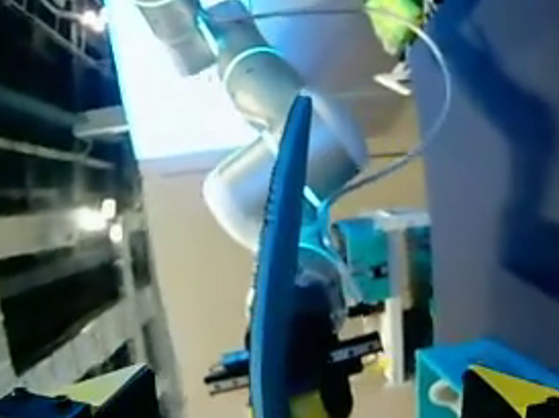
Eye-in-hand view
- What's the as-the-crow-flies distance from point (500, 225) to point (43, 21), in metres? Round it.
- Somewhere around 6.15 m.
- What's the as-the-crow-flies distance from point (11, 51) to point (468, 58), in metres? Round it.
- Somewhere around 5.45 m.
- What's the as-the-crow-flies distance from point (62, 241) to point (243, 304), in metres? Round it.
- Somewhere around 3.93 m.
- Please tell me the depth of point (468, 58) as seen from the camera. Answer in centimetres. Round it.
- The depth is 67 cm.
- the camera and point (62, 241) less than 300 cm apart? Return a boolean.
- false
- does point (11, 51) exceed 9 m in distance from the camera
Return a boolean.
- false
